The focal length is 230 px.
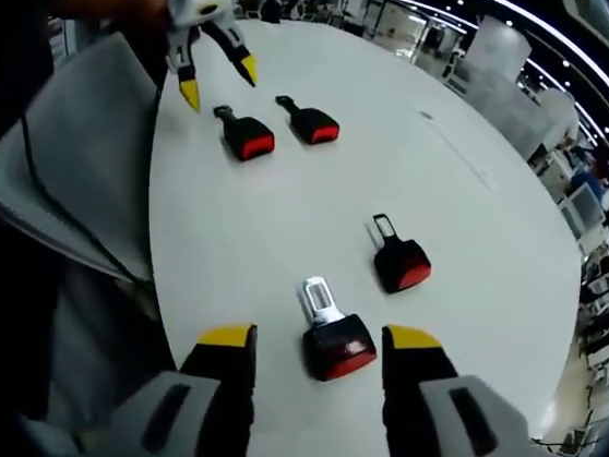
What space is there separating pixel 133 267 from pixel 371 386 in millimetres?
242

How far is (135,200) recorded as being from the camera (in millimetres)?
224

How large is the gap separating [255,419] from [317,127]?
331 millimetres

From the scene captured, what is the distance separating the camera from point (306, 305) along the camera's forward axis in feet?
0.629

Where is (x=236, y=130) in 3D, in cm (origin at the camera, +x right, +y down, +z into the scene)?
(-8.5, -12.2, 26.0)

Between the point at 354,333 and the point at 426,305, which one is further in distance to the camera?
the point at 426,305

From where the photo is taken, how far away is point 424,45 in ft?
10.627

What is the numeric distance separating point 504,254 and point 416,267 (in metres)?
0.243

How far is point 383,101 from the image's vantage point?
1.530ft

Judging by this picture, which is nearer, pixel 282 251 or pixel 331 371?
pixel 331 371

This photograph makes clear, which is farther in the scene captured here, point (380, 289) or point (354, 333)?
point (380, 289)

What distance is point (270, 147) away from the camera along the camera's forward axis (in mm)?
272

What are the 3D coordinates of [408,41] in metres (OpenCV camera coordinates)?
(2.220, -4.011, 3.357)

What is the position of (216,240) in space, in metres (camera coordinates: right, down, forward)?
(-0.084, 0.012, 0.209)

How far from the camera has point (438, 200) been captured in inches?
11.88

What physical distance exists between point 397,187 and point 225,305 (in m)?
0.259

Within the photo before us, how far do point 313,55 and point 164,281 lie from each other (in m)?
0.784

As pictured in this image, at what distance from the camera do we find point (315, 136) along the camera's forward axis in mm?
297

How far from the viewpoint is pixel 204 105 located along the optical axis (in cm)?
33.6

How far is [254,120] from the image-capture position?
0.282 metres

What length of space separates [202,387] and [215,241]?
0.553 ft

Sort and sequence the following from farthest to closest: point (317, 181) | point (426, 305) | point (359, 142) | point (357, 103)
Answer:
1. point (357, 103)
2. point (359, 142)
3. point (317, 181)
4. point (426, 305)

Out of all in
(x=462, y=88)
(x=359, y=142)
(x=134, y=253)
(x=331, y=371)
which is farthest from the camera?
(x=462, y=88)
